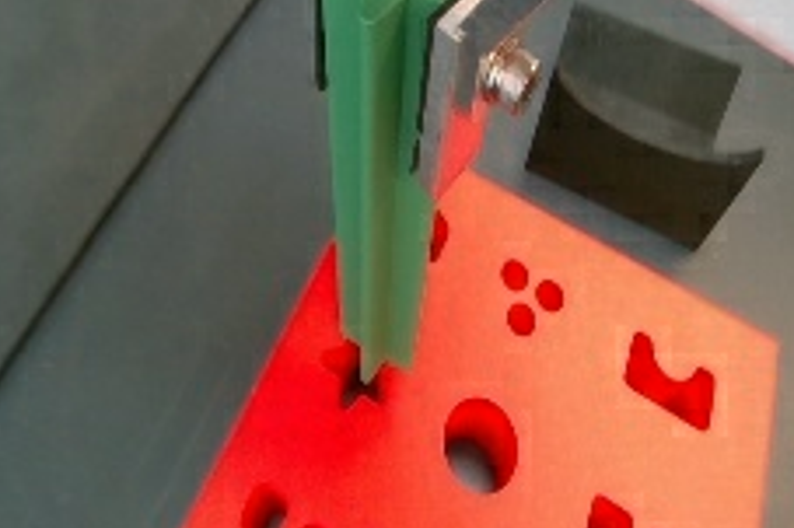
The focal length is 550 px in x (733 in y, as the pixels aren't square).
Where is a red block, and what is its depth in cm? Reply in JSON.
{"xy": [610, 512], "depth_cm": 25.5}
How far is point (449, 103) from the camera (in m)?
0.117
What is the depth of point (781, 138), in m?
0.399
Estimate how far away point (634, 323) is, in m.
0.288
